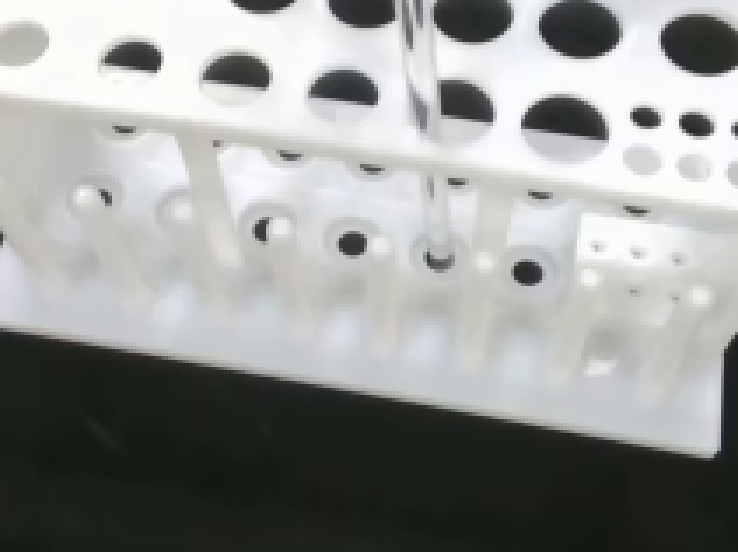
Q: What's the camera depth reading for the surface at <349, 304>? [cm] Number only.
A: 33.5
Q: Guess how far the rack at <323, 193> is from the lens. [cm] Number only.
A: 35.5
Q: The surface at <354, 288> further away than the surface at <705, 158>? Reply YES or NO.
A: YES
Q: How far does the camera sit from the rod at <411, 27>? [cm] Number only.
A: 23.1
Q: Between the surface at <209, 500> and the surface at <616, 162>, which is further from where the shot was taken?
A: surface at <209, 500>
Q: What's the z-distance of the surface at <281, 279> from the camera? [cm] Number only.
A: 30.1
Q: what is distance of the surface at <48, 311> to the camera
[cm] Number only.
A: 33.7
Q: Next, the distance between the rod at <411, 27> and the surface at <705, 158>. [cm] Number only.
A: 8.2
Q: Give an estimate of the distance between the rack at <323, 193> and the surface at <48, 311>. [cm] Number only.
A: 9.5
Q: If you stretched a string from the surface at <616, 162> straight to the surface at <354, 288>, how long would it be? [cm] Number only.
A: 10.6
